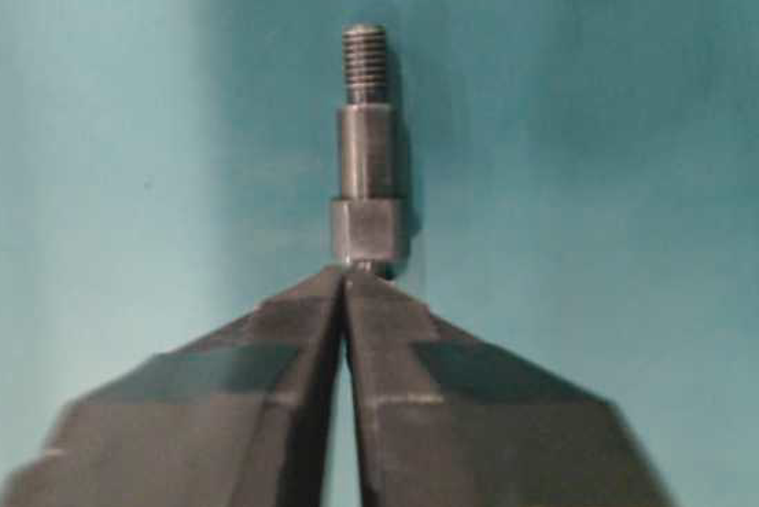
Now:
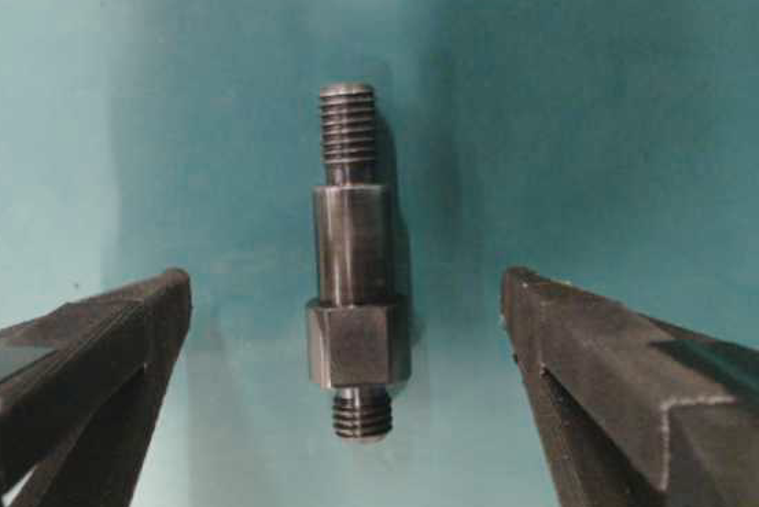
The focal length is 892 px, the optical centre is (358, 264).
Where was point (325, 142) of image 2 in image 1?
[347, 70]
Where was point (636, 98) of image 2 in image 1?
[593, 37]
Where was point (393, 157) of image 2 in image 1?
[400, 83]
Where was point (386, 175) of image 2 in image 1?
[394, 96]
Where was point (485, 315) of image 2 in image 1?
[471, 210]
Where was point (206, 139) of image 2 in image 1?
[253, 67]
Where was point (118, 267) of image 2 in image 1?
[183, 168]
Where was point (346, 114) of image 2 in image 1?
[363, 49]
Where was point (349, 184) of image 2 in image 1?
[365, 104]
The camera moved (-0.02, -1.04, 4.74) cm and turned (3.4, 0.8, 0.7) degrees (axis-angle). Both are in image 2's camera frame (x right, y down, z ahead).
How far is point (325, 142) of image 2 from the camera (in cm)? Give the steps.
In image 1: (347, 70)
Lens distortion: small
With the camera's turn undone = (347, 70) rotated by (-3.4, -0.8, -0.7) degrees = (333, 125)
Disparity in y = 125 - 142 = -17 px
Pixels from centre = 125 - 264 = -139 px
Depth = (focal length * move down - pixels from centre * move ahead) / disparity = (892 * (-1.04) - (-139) * 4.74) / (-17) = (-927.68 - (-658.86)) / (-17) = -268.82 / (-17) = 15.8 cm
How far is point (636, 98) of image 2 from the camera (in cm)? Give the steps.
In image 1: (593, 37)
Lens distortion: small
With the camera's turn undone = (593, 37) rotated by (-3.4, -0.8, -0.7) degrees = (574, 91)
Disparity in x = 574 - 636 = -62 px
Pixels from centre = 574 - 358 = 216 px
Depth = (focal length * move right - pixels from centre * move ahead) / disparity = (892 * (-0.02) - 216 * 4.74) / (-62) = (-17.84 - 1023.84) / (-62) = -1041.68 / (-62) = 16.8 cm
